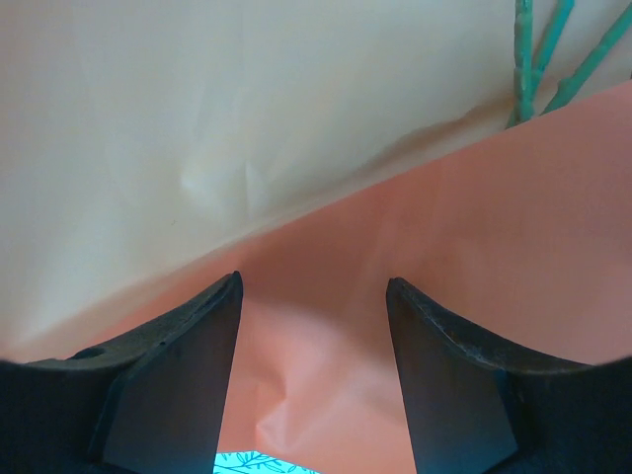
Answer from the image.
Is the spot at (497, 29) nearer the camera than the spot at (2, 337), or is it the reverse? The spot at (497, 29).
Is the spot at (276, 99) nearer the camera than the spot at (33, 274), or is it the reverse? The spot at (276, 99).
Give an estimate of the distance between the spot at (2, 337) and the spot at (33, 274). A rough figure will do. 37 millimetres.
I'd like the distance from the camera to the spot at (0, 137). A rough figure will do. 159 millimetres.
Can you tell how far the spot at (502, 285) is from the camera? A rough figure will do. 155 millimetres.
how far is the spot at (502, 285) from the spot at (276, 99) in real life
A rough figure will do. 115 millimetres.
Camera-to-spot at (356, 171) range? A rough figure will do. 150 millimetres.
